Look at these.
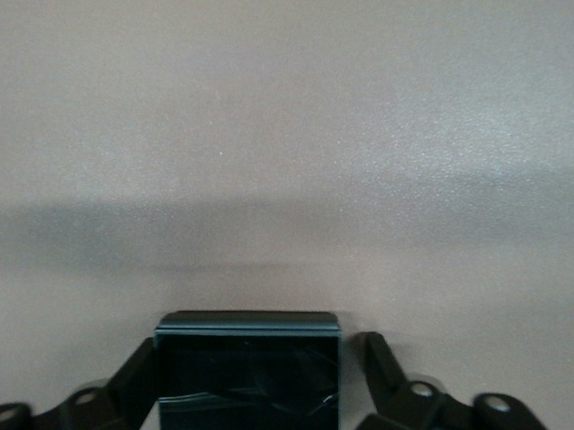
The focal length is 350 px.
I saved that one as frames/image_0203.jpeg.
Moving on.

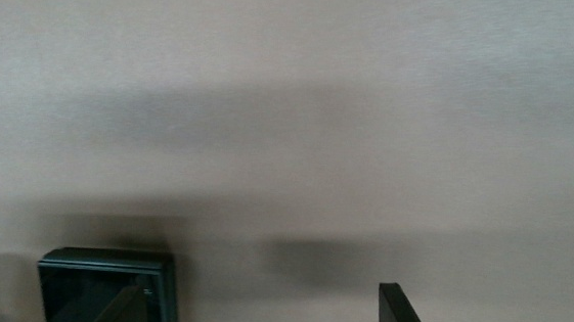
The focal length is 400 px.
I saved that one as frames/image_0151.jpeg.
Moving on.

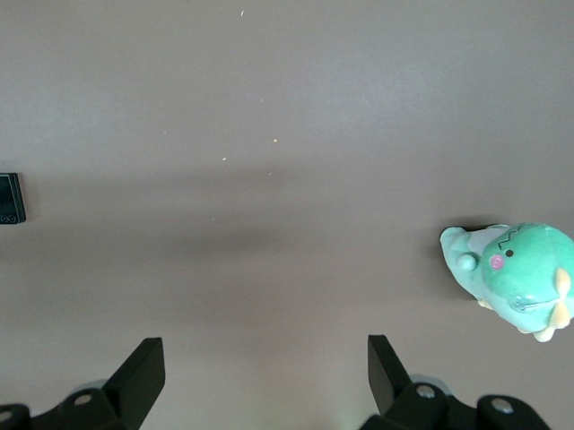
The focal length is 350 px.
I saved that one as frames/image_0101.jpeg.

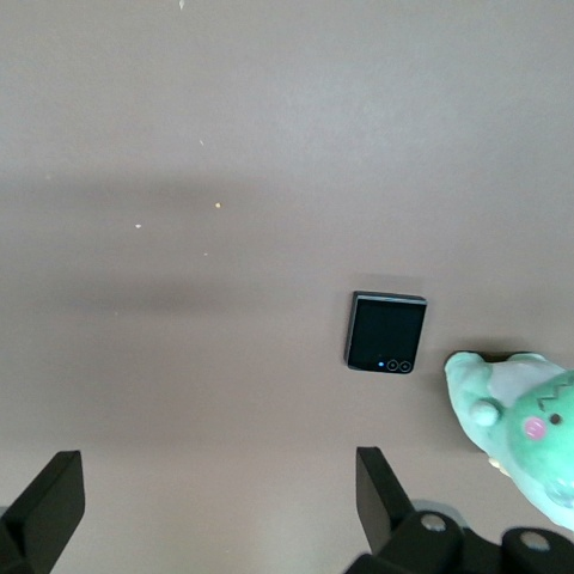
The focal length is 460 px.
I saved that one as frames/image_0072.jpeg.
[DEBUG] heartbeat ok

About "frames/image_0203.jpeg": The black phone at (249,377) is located 3.4 cm from the end effector's fingertips.
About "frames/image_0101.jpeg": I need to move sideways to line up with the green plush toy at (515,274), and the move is 26.1 cm right.
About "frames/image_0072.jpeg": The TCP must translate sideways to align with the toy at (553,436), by 23.8 cm right.
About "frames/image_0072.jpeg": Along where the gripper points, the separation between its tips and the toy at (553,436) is 16.9 cm.
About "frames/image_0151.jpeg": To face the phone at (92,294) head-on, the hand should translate 9.2 cm left and 2.2 cm down.
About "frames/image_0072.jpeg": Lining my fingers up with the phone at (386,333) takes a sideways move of 15.3 cm right.
